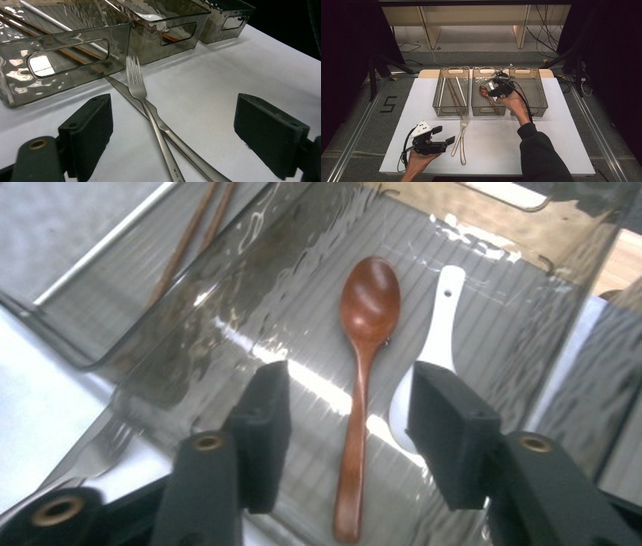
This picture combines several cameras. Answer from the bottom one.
please estimate depth for the wooden spoon near (360, 394)
No need to be exact. Say it as you would aloud.
Twenty-one centimetres
Which of the surface at (54, 337) and the surface at (220, 451) is the camera farther from?
The surface at (54, 337)
From where this photo was taken, how far away is the surface at (196, 451)? No need to be exact. Say it as you would aloud.
Seven centimetres
what depth is the surface at (478, 212) at
No need to be exact. Say it as you would aloud.
Twenty-five centimetres
So how far away from us is the surface at (80, 321) in this picture? No need to be exact. Say it as you would aloud.
Twenty-five centimetres
depth of the surface at (444, 454)
No need to be exact. Say it as you would aloud.
Eight centimetres
